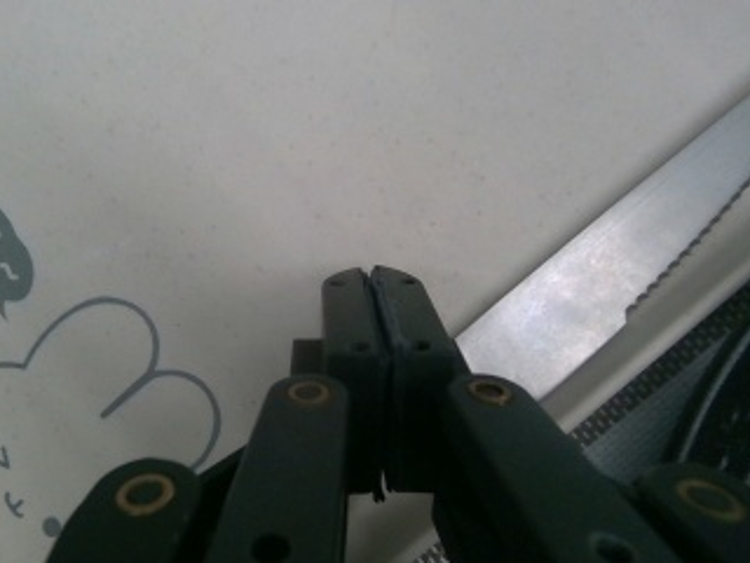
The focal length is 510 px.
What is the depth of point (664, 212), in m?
0.108
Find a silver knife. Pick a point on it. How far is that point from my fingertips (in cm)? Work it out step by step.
Where the fingertips would meet: at (360, 320), depth ≈ 11.2 cm
Silver knife: at (561, 313), depth ≈ 11.0 cm
Ahead = object depth − fingertip depth = 11.0 − 11.2 = -0.2 cm
Right of the fingertips ≈ 4.3 cm
Down from the fingertips ≈ -0.2 cm
Straight-line distance = √(ahead² + right² + down²) = √((-0.2)² + 4.3² + (-0.2)²) = 4.3 cm
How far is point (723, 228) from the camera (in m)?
0.106
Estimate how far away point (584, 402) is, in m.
0.087
